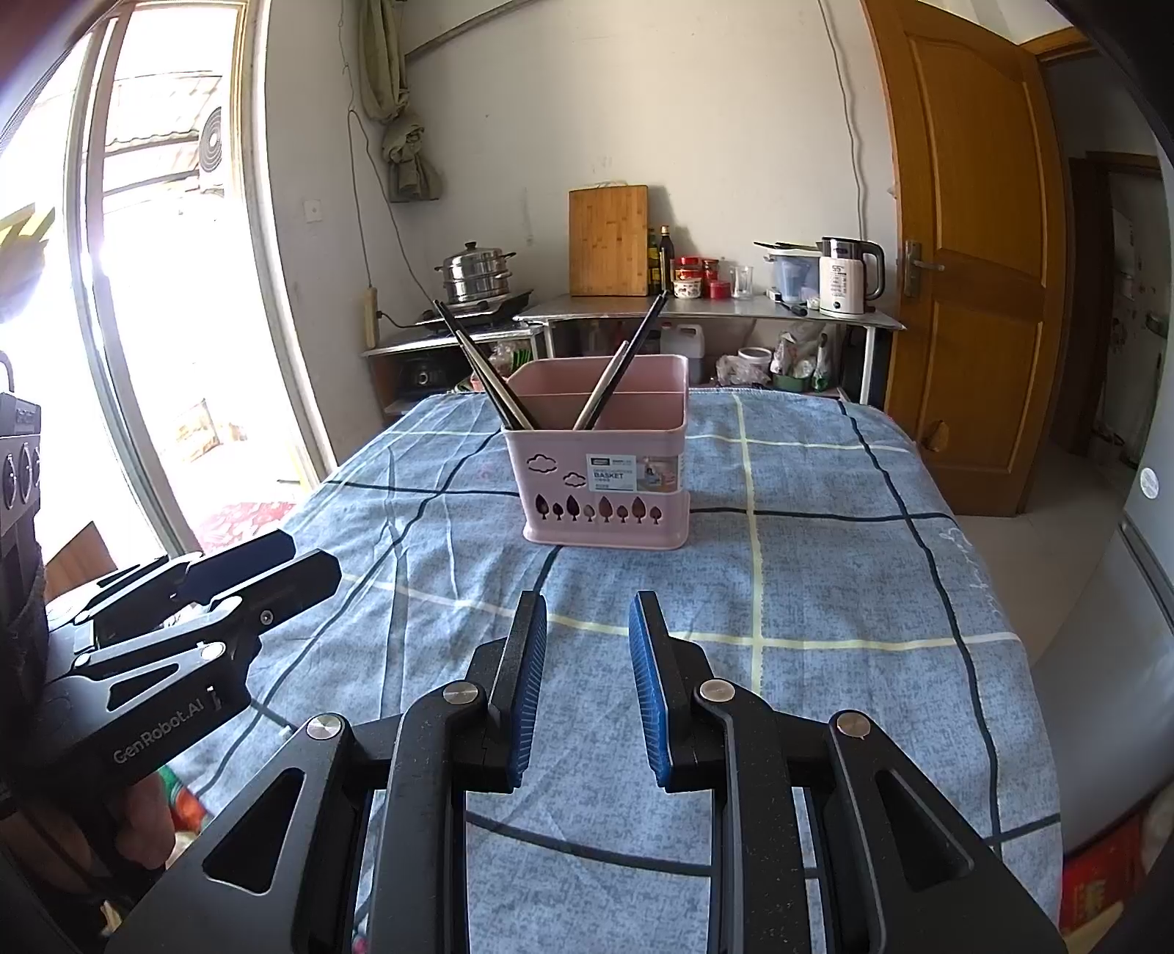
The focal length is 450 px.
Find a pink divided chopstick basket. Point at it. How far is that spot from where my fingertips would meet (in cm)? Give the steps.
Where the fingertips would meet: pixel (588, 617), depth: about 12.9 cm
Pink divided chopstick basket: pixel (609, 485), depth: about 36.3 cm
Ahead = object depth - fingertip depth = 36.3 - 12.9 = 23.4 cm
Right of the fingertips: about 1.9 cm
Down from the fingertips: about -4.2 cm
Distance = sqrt(ahead^2 + right^2 + down^2) = sqrt(23.4^2 + 1.9^2 + (-4.2)^2) = 23.8 cm
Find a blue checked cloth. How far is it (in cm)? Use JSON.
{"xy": [829, 584], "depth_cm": 30.4}
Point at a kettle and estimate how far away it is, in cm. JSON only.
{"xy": [841, 256], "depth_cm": 99.7}
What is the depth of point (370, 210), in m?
1.366
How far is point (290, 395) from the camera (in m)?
1.321
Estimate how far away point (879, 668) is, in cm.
23.6
